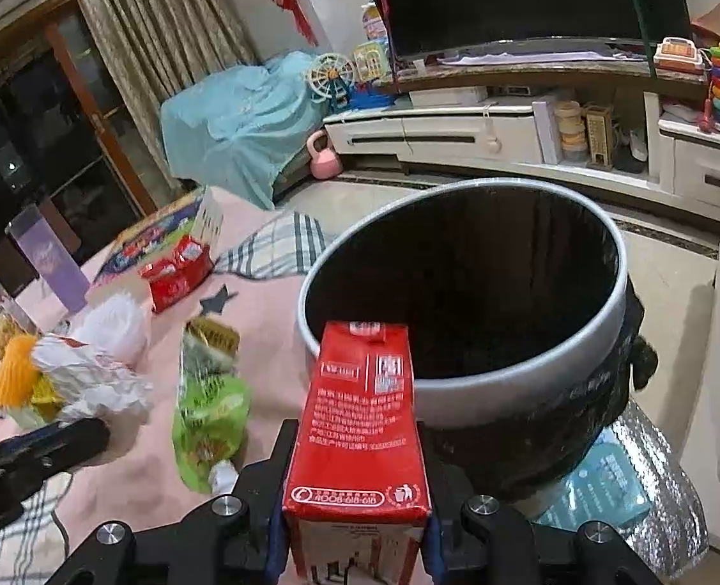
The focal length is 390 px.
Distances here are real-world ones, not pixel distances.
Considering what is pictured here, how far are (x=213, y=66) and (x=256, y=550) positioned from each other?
2.967 meters

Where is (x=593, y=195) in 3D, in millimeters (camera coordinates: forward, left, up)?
(1052, -726, 317)

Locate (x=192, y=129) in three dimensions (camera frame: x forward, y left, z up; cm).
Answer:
(195.5, 93.3, 94.4)

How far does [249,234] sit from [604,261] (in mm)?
382

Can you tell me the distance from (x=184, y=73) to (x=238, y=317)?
2.665 metres

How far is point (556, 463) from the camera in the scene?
151 millimetres

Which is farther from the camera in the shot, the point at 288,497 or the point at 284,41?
the point at 284,41

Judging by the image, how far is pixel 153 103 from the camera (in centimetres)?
211.8

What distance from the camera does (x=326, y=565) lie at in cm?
8.0

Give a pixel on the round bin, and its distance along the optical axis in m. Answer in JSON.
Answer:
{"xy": [469, 300], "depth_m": 0.326}

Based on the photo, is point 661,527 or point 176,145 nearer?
point 661,527

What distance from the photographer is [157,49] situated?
1995 millimetres

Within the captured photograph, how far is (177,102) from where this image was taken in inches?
81.56

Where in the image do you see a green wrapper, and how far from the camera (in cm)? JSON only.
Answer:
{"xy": [208, 409], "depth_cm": 19.6}

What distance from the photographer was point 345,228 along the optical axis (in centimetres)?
152.1

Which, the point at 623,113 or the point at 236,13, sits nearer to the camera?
the point at 623,113

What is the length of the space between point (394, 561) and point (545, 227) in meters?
0.252

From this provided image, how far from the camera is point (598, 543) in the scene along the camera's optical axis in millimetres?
57

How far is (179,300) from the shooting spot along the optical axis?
375 mm
